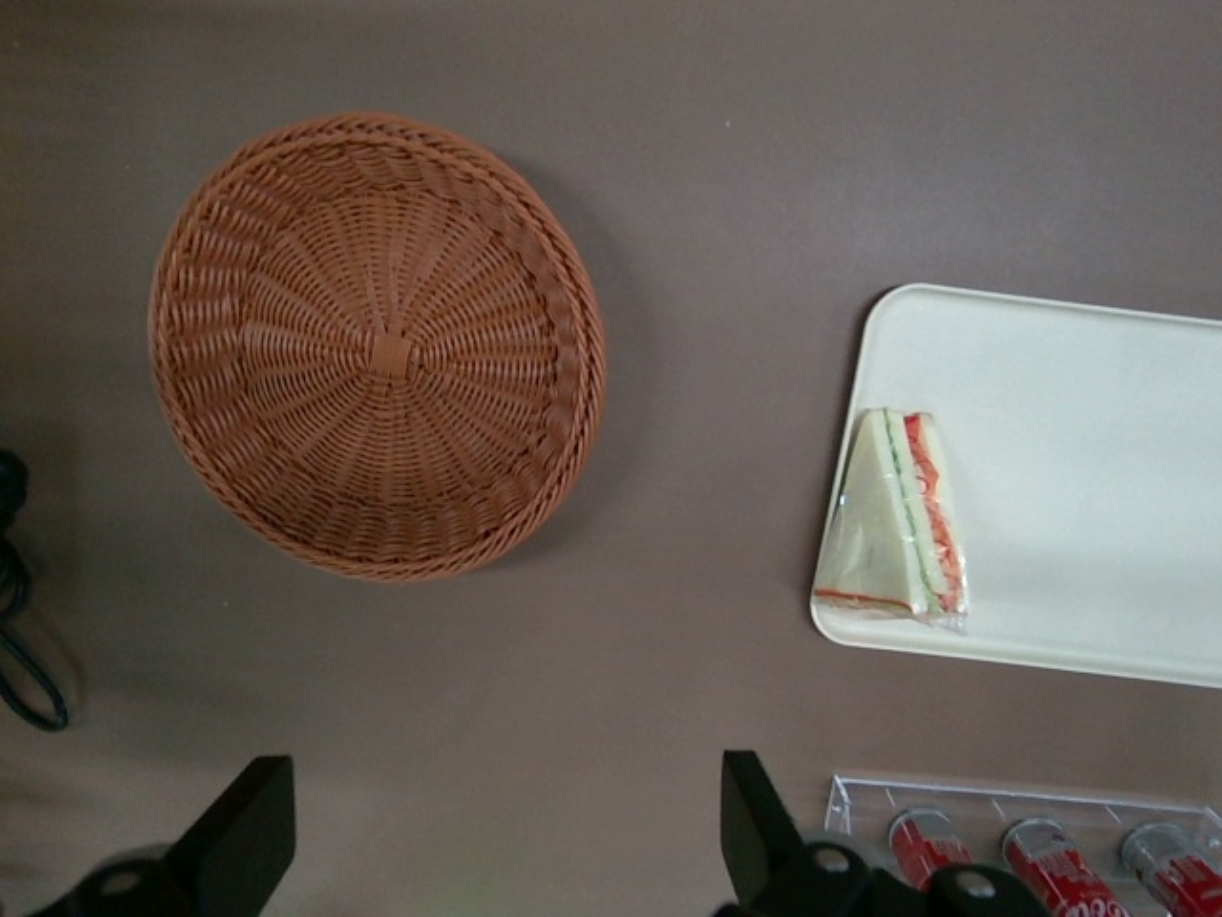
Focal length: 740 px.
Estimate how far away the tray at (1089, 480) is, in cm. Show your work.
Real span ≈ 26.8 cm
Opposite edges: (1014, 661), (1057, 302)
Span in pixels = √((1057 - 1014)² + (661 - 302)²) = 362 px
Distance from the camera = focal length · real span / span in pixels = 740 · 26.8 / 362 = 54.8 cm
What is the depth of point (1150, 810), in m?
0.598
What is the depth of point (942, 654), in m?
0.565
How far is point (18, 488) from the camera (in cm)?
54.4
